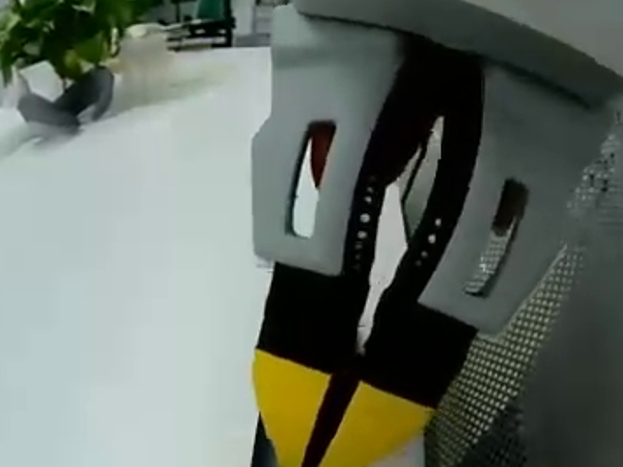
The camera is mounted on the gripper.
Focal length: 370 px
Query: Point (x=13, y=230) is how far from point (x=357, y=184) (cm)? Round it. Number only.
Result: 33
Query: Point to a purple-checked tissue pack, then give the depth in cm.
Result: Not visible
